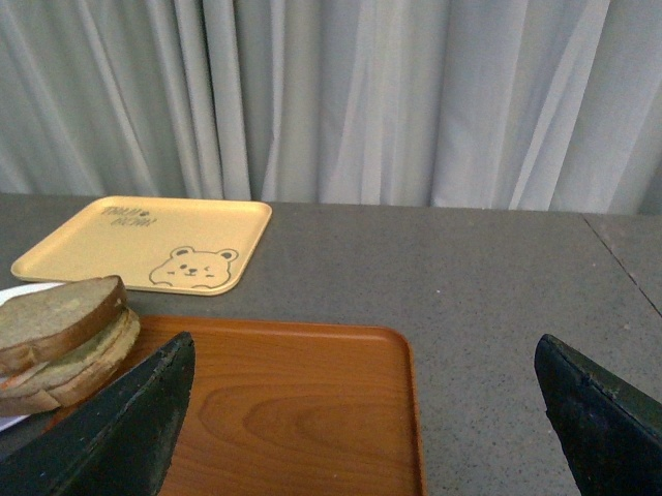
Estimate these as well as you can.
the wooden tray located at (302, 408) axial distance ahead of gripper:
0.167 m
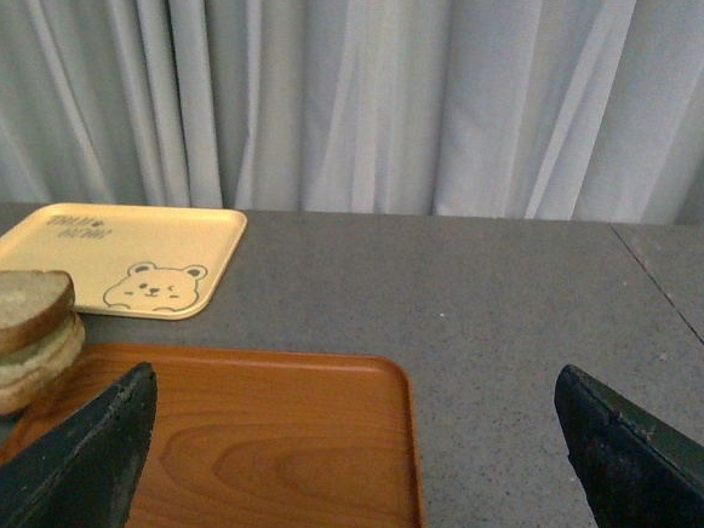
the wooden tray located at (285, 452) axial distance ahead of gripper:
0.166 m
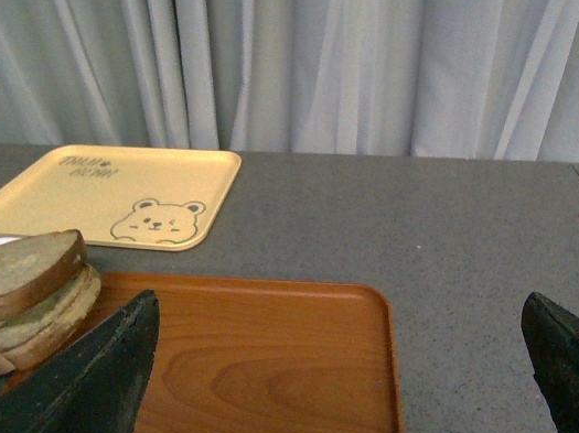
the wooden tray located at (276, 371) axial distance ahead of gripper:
0.167 m
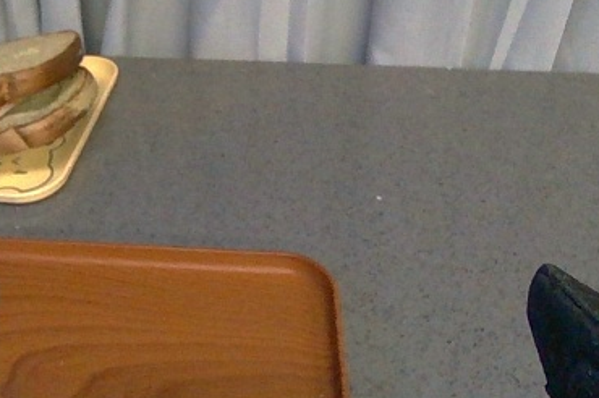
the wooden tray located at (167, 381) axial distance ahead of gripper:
0.167 m
